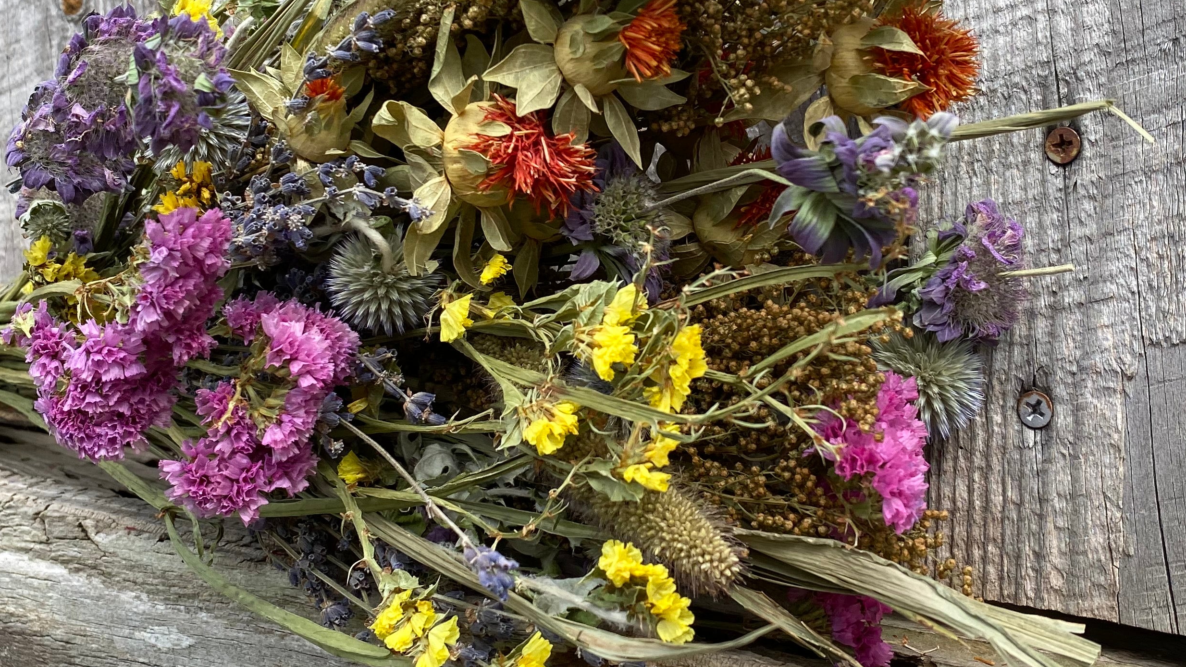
The real-world distance between the red-orange thistle flower at (537,158) and the purple statice flower at (278,416) is approximately 103 mm.
The globe thistle head at (937,376) lies at roughly 465 mm from the camera.
Along the camera's viewing axis, the magenta statice flower at (135,347) is 445 mm out.
The real-world distance between the magenta statice flower at (135,347) and the globe thistle head at (937,376) is approximately 226 mm.
From the look of it, pixel (346,427) is 454 mm from the camera.
From where the picture was taken, the red-orange thistle flower at (537,158) is about 410 mm away.
The purple statice flower at (278,416) sits 439 mm from the camera.
